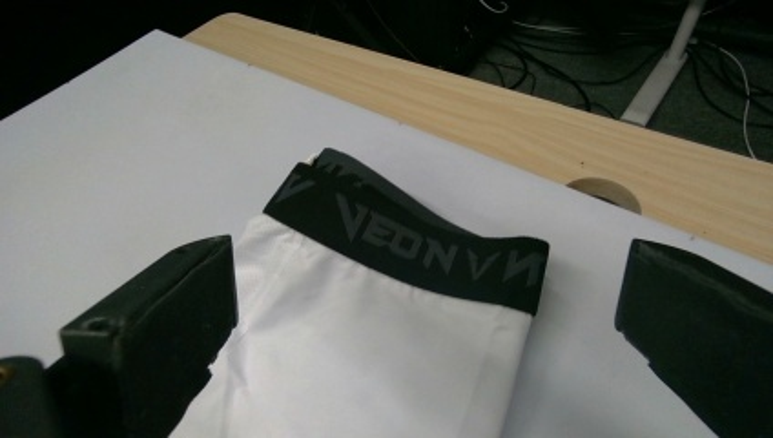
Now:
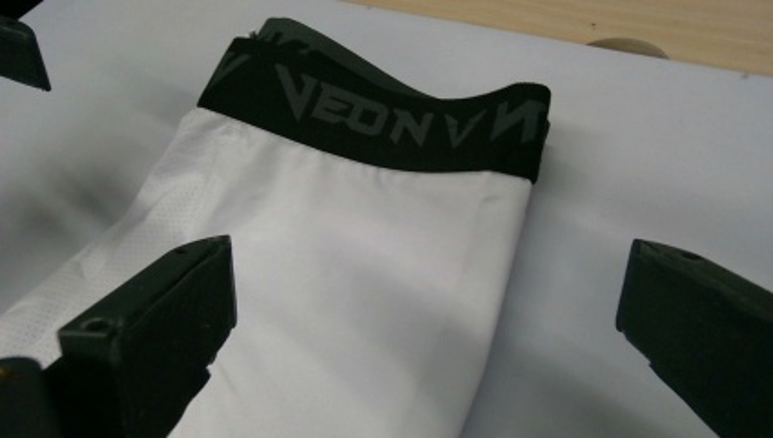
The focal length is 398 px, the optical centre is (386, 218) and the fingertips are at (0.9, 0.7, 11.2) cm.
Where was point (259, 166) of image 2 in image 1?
[315, 273]
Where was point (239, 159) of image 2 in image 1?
[299, 265]
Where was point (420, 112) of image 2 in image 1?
[447, 243]
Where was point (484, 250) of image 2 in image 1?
[493, 369]
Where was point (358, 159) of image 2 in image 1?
[396, 277]
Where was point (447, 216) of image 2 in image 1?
[466, 335]
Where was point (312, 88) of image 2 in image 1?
[364, 215]
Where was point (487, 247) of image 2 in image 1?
[496, 369]
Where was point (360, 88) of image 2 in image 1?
[401, 218]
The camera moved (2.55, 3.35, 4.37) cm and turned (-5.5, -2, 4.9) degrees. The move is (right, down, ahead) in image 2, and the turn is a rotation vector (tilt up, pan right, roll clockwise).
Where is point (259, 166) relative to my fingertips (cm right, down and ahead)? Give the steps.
Match in image 1: (315, 273)
Lens distortion: small
With the camera's turn undone = (315, 273) rotated by (5.5, 2, -4.9) degrees = (333, 239)
Disparity in x = 333 - 259 = 74 px
Pixels from centre = 333 - 386 = -53 px
Depth = (focal length · move right - pixels from centre · move ahead) / disparity = (398 · 2.55 - (-53) · 4.37) / 74 = (1014.9 - (-231.61)) / 74 = 1246.51 / 74 = 16.8 cm
Right of the camera = (x - centre x) · depth / focal length = (259 - 386) · 16.8 / 398 = -5.4 cm
Down from the camera = (y - centre y) · depth / focal length = (166 - 218) · 16.8 / 398 = -2.2 cm
From the fingertips = (right, down, depth) - fingertips = (-5.4, -2.2, 16.8) - (0.9, 0.7, 11.2) = (-6.3, -2.9, 5.6) cm
Would closing now pinch that exact spot? no
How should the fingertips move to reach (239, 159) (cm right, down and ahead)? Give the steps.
Match in image 1: (299, 265)
Lens distortion: small
With the camera's turn undone = (299, 265) rotated by (5.5, 2, -4.9) degrees = (317, 233)
Disparity in x = 317 - 239 = 78 px
Pixels from centre = 317 - 386 = -69 px
Depth = (focal length · move right - pixels from centre · move ahead) / disparity = (398 · 2.55 - (-69) · 4.37) / 78 = (1014.9 - (-301.53)) / 78 = 1316.43 / 78 = 16.9 cm
Right of the camera = (x - centre x) · depth / focal length = (239 - 386) · 16.9 / 398 = -6.2 cm
Down from the camera = (y - centre y) · depth / focal length = (159 - 218) · 16.9 / 398 = -2.5 cm
From the fingertips = (right, down, depth) - fingertips = (-6.2, -2.5, 16.9) - (0.9, 0.7, 11.2) = (-7.1, -3.2, 5.7) cm
Would closing now pinch that exact spot? no
